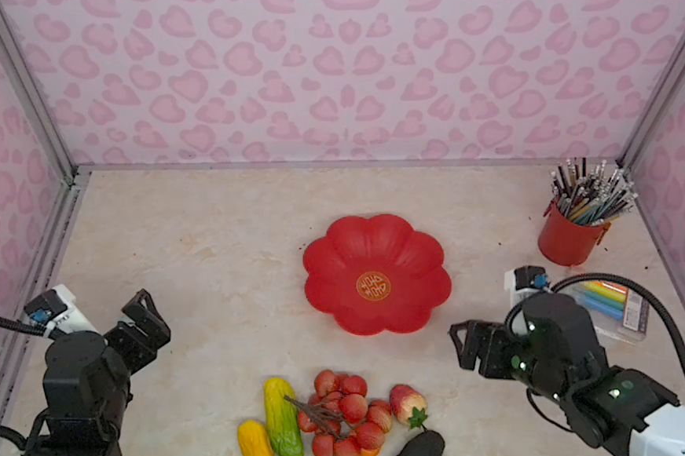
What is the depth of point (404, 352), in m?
0.96
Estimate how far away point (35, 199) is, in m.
1.17
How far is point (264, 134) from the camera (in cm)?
121.3
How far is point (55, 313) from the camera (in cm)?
64.9
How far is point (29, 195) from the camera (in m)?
1.15
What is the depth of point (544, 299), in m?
0.66
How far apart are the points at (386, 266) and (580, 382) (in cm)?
48.5
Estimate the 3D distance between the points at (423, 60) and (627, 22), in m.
0.35
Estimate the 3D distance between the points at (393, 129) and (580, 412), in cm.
73.2
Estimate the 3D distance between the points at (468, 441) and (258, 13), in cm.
76.8
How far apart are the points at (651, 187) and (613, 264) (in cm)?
25.6
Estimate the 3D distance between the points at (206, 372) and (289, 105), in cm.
52.8
